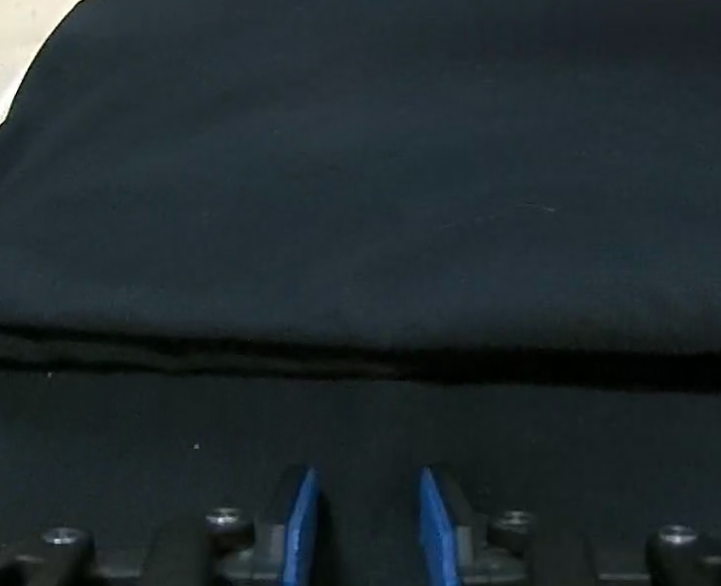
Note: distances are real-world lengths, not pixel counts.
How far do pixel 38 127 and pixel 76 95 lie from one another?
0.067 ft

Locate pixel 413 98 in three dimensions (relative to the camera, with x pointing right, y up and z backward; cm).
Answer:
(1.5, 5.4, -20.3)

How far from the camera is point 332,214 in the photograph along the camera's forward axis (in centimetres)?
18.9

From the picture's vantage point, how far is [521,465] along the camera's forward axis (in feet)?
0.48

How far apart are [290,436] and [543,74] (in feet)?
0.38

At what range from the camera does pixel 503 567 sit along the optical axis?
88 mm

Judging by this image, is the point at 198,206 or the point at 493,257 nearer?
the point at 493,257

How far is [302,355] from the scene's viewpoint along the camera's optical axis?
0.563 feet

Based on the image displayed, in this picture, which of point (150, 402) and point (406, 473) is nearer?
point (406, 473)

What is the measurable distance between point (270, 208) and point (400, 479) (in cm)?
8.3

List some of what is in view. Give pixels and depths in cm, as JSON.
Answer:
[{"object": "black pants", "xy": [577, 197], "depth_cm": 16.4}]

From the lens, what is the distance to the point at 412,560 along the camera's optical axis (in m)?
0.14

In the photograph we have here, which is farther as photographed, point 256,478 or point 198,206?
point 198,206

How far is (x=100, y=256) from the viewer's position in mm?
212

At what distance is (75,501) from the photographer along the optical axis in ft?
0.59

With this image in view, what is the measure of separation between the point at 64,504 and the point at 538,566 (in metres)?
0.14

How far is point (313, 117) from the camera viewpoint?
21.3cm

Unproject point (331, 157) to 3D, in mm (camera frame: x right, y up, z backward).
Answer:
(-8, 37, -200)
